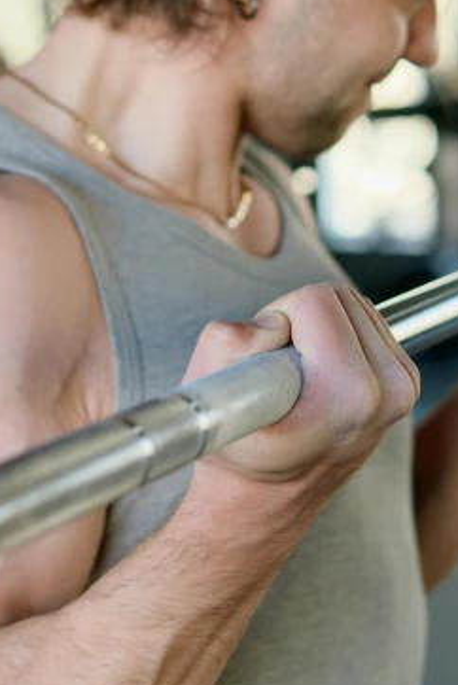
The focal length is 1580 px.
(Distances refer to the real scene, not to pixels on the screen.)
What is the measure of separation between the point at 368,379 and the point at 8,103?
42 cm

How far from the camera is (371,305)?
2.47ft

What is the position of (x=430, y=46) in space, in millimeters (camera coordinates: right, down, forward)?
(154, -226, 1209)

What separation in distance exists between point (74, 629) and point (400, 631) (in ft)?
1.18

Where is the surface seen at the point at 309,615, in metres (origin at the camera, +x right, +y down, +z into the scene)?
(0.05, 0.18, 1.02)

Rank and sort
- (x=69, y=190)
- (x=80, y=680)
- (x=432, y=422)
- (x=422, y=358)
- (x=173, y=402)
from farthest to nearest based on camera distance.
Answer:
(x=422, y=358) > (x=432, y=422) > (x=69, y=190) > (x=80, y=680) > (x=173, y=402)

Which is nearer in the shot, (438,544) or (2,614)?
(2,614)

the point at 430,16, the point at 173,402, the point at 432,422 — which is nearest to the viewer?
the point at 173,402

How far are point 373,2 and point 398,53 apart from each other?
0.06m

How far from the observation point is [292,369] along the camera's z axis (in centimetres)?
66

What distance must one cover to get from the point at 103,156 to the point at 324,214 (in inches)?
71.4

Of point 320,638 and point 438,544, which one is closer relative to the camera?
point 320,638

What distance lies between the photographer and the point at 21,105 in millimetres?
1033

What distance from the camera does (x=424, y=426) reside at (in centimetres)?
145

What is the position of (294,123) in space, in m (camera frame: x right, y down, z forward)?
(0.05, -0.16, 1.13)

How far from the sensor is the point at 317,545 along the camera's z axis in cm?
103

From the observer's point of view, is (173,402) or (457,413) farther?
(457,413)

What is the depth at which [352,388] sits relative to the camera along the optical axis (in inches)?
27.6

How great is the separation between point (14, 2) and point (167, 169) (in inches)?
184

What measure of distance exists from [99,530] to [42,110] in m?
0.29

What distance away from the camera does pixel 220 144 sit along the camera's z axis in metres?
1.11

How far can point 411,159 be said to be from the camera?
4.64m

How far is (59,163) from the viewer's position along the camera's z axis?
990 millimetres
